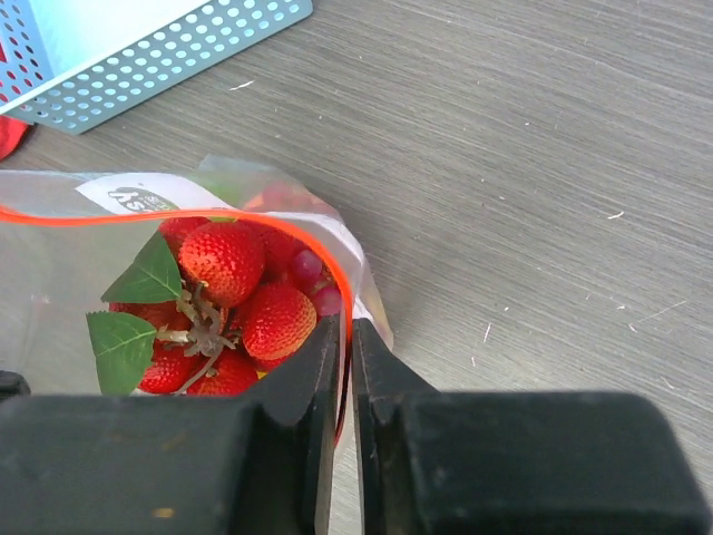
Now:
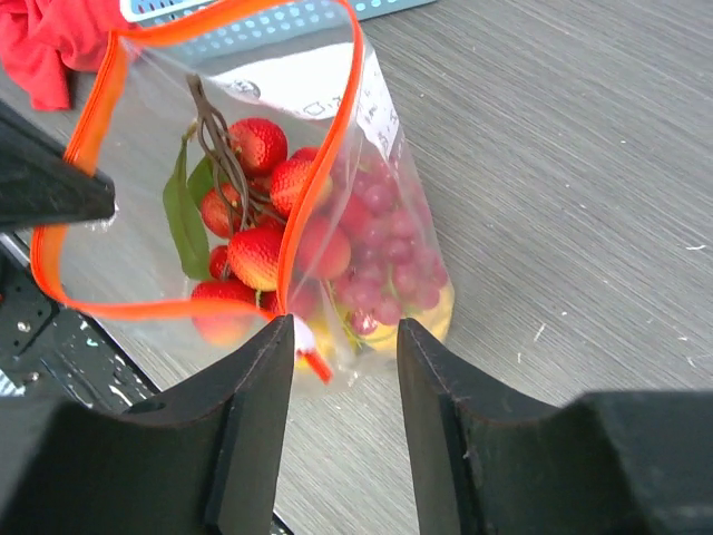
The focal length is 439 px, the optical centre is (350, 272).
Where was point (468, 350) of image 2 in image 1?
[423, 365]
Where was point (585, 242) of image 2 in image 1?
[511, 233]
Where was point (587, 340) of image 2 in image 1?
[533, 329]
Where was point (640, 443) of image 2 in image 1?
on the gripper
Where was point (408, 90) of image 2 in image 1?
[305, 115]
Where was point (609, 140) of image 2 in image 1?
[513, 125]
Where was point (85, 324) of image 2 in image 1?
hidden
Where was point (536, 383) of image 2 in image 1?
[494, 382]
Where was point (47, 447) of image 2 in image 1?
on the gripper
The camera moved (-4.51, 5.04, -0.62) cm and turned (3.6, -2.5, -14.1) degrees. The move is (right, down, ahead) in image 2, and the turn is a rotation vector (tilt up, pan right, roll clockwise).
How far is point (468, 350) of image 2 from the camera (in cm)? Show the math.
In image 1: (423, 365)
Lens distortion: small
With the camera's turn undone = (423, 365) rotated by (-3.6, 2.5, 14.1) degrees = (415, 413)
Shift in y = 413 - 350 = 63 px
Pixels from centre = 413 - 272 = 141 px
Depth = (focal length * move down - pixels from centre * move ahead) / shift = (439 * 5.04 - 141 * (-0.62)) / 63 = (2212.56 - (-87.42)) / 63 = 2299.98 / 63 = 36.5 cm
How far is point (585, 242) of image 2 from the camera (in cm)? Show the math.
In image 1: (511, 233)
Lens distortion: small
With the camera's turn undone = (511, 233) rotated by (-3.6, 2.5, 14.1) degrees = (534, 303)
Shift in y = 303 - 242 = 61 px
Pixels from centre = 303 - 272 = 31 px
Depth = (focal length * move down - pixels from centre * move ahead) / shift = (439 * 5.04 - 31 * (-0.62)) / 61 = (2212.56 - (-19.22)) / 61 = 2231.78 / 61 = 36.6 cm
